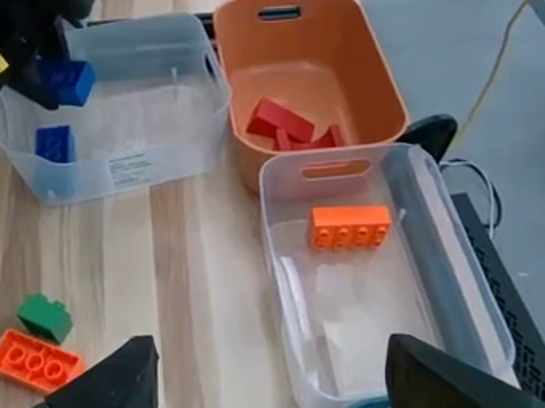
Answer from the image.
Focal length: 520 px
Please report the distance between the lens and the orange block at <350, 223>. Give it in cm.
43.4
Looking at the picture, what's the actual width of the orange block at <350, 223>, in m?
0.037
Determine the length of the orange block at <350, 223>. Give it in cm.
6.6
